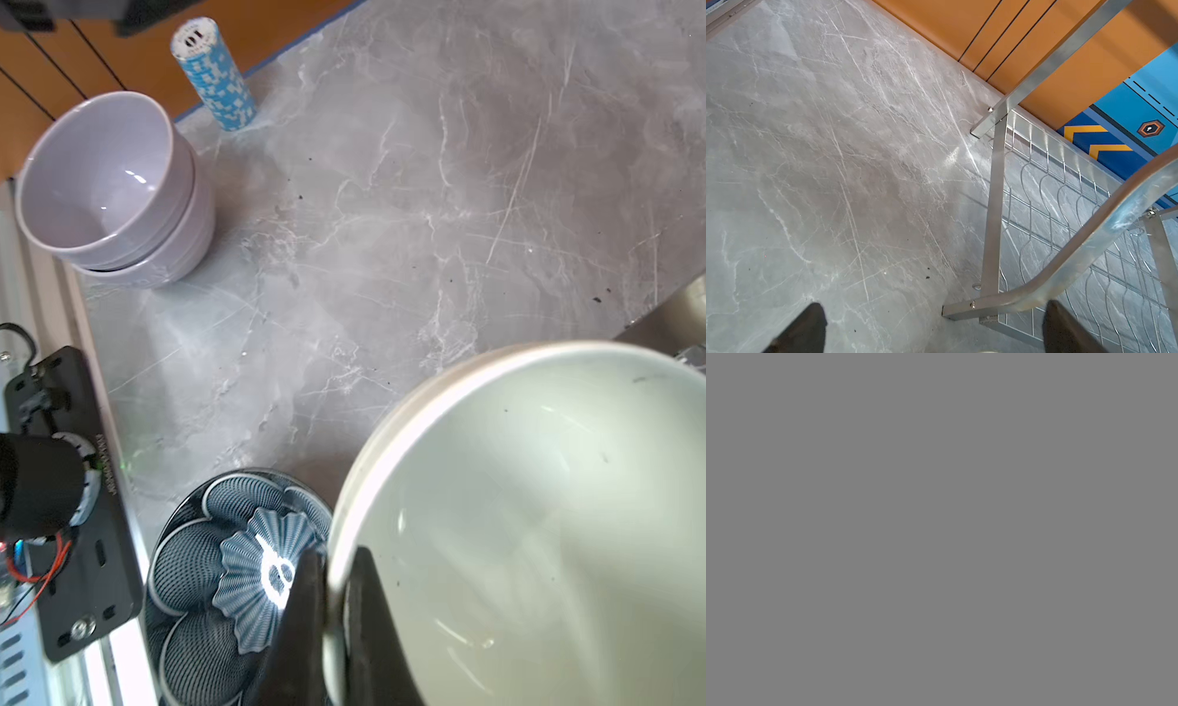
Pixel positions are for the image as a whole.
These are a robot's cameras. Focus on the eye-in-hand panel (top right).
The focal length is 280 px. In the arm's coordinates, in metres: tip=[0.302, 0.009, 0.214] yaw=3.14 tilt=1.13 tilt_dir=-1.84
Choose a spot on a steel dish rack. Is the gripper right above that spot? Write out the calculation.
Steel dish rack: pixel (1085, 238)
Going straight down, the gripper lands at: (823, 342)
Gap right in the picture ≈ 0.122 m
Gap up in the picture ≈ 0.050 m
Picture right, in the arm's axes = (cos(yaw), sin(yaw)) = (cos(3.14), sin(3.14)) = (-1.000, 0.002)
Picture up, in the arm's axes = (-sin(yaw), cos(yaw)) = (-0.002, -1.000)
Move = gap right × picture right + gap up × picture up = 0.122 × (-1.000, 0.002) + 0.050 × (-0.002, -1.000) = (-0.122, -0.050) m
Goal = tip + move = (0.302, 0.009) + (-0.122, -0.050) = (0.180, -0.041) m
Length of the move = √((-0.122)² + (-0.050)²) = 0.132 m
Lined up (within 0.02 m)? 0.132 ≥ 0.02, so no
